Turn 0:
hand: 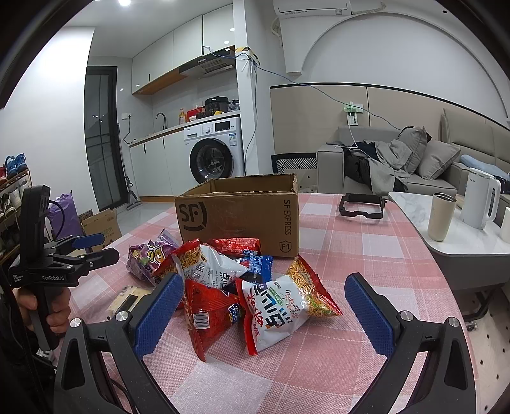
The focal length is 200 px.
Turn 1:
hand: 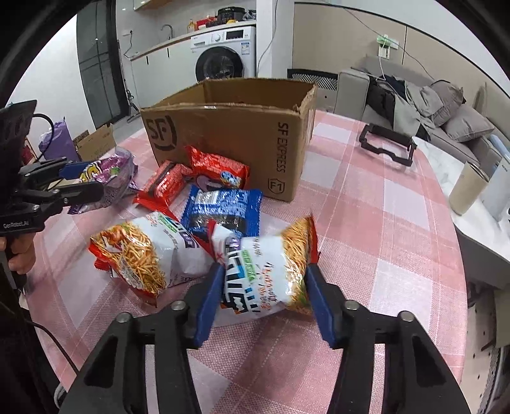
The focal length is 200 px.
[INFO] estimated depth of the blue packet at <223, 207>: 16.9 cm.
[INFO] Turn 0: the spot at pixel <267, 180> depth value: 39.3 cm.
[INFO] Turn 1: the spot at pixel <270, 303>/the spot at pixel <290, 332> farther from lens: The spot at pixel <290, 332>.
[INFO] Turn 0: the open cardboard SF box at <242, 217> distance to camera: 26.7 cm.
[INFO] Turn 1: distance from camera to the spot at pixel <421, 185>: 24.4 cm.
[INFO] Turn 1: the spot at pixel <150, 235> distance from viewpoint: 11.5 cm.
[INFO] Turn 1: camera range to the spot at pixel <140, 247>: 10.6 cm.
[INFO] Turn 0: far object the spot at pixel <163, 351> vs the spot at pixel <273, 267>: The spot at pixel <273, 267>.
